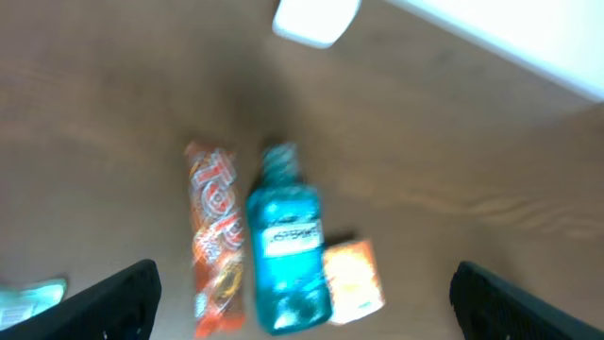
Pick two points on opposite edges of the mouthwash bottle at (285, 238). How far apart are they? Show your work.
Actual size ~ 6.9 cm
Endpoints: (252, 242), (321, 234)
Apparent size = sqrt((321 - 252)**2 + (242 - 234)**2) = 69 px
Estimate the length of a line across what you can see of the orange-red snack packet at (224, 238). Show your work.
Actual size ~ 4.4 cm
Endpoints: (193, 240), (242, 237)
Apparent size = sqrt((242 - 193)**2 + (240 - 237)**2) = 49 px
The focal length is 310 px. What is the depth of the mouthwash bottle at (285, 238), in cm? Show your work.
Distance = focal length * actual size / apparent size = 310 * 6.9 / 69 = 31.0 cm
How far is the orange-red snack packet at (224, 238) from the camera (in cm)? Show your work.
Distance = focal length * actual size / apparent size = 310 * 4.4 / 49 = 27.8 cm
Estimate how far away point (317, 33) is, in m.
0.390
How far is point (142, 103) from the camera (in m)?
0.306
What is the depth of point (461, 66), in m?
0.541
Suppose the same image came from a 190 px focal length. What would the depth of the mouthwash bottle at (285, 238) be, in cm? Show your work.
Distance = focal length * actual size / apparent size = 190 * 6.9 / 69 = 19.0 cm
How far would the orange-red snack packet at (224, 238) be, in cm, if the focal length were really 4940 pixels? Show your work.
Distance = focal length * actual size / apparent size = 4940 * 4.4 / 49 = 443.6 cm
